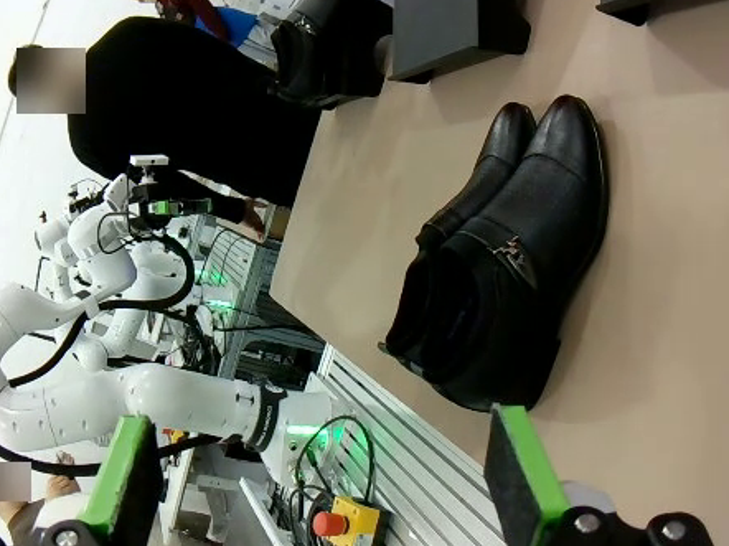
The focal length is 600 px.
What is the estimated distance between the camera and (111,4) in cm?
377.5

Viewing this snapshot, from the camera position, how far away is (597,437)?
40.3cm

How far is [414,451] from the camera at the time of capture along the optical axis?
2.814 ft

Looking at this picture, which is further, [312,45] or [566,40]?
[312,45]

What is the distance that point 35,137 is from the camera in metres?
3.738

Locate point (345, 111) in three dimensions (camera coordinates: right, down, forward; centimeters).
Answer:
(-3.3, -31.0, 111.8)

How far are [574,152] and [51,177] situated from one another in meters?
4.208

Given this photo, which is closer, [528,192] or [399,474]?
[528,192]

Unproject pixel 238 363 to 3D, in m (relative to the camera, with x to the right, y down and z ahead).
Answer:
(-0.470, 0.343, 2.193)

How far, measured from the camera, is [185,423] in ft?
3.306

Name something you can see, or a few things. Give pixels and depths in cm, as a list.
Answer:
- red stop button (352, 520): 83.8 cm

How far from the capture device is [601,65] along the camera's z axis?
494 millimetres

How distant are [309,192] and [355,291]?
40.0 cm

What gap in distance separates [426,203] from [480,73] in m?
0.175

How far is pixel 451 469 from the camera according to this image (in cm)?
76.8

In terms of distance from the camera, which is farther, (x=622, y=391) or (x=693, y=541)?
(x=622, y=391)

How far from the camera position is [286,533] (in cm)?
110.1

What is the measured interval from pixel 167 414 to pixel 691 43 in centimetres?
93.9
